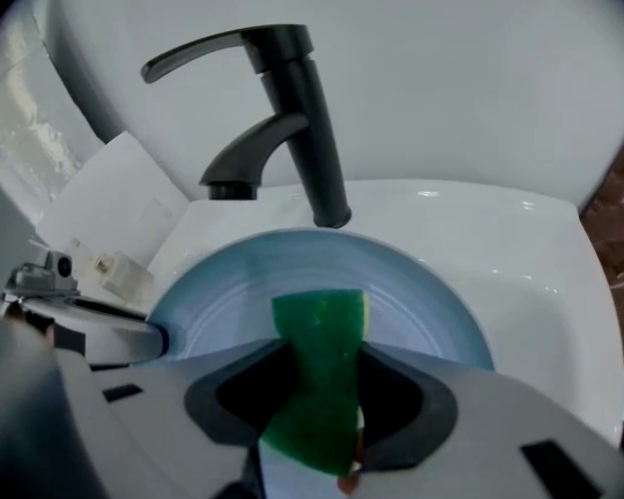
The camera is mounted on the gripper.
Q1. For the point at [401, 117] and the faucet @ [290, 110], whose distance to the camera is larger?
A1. That's the point at [401, 117].

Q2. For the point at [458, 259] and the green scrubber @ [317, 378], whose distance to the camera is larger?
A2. That's the point at [458, 259].

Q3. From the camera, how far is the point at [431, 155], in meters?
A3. 0.173 meters.

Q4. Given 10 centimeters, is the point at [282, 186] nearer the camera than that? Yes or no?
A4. No.

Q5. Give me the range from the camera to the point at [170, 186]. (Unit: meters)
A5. 0.340 meters, roughly.

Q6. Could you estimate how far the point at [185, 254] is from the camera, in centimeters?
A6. 27.5 centimeters, roughly.

